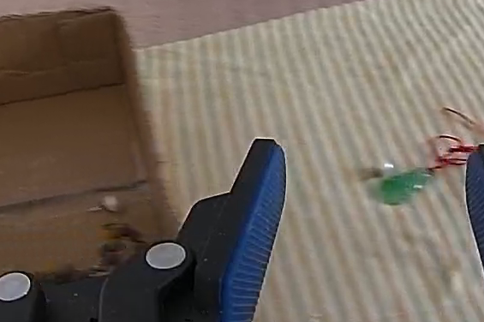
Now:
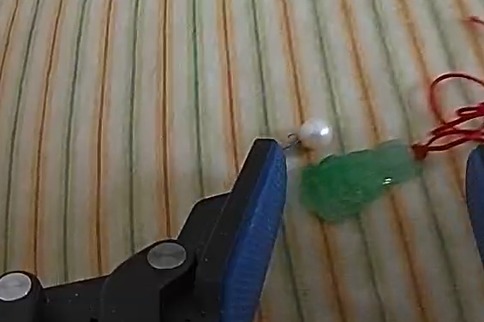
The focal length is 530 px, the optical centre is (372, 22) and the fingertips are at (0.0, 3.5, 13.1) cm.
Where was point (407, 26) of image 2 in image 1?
[414, 116]
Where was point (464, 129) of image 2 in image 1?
[451, 159]
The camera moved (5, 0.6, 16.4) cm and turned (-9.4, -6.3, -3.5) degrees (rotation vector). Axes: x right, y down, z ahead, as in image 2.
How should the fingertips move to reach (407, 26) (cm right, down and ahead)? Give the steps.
In image 1: (414, 116)
Lens distortion: small
Without the rotation = (414, 116) rotated by (9.4, 6.3, 3.5) degrees = (469, 33)
Disparity in x = 469 − 407 = 62 px
Pixels from centre = 469 − 372 = 97 px
Depth = (focal length × move right − pixels from centre × move ahead) ÷ disparity = (530 × 5 − 97 × 16.4) ÷ 62 = (2650 − 1590.8) ÷ 62 = 1059.2 ÷ 62 = 17.1 cm
Right of the camera = (x − centre x) × depth ÷ focal length = (407 − 372) × 17.1 ÷ 530 = 1.1 cm
Down from the camera = (y − centre y) × depth ÷ focal length = (26 − 22) × 17.1 ÷ 530 = 0.1 cm
Offset = (right, down, depth) − fingertips = (1.1, 0.1, 17.1) − (0.0, 3.5, 13.1) = (1.1, -3.4, 4.0) cm
Between the fingers? no
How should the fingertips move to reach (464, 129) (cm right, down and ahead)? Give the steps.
In image 1: (451, 159)
Lens distortion: too large to triangulate
Depth ≈ 14.2 cm
Right of the camera = (x − centre x) × depth ÷ focal length = (464 − 372) × 14.2 ÷ 530 = 2.5 cm
Down from the camera = (y − centre y) × depth ÷ focal length = (129 − 22) × 14.2 ÷ 530 = 2.9 cm
Offset = (right, down, depth) − fingertips = (2.5, 2.9, 14.2) − (0.0, 3.5, 13.1) = (2.5, -0.6, 1.1) cm
Between the fingers? maybe
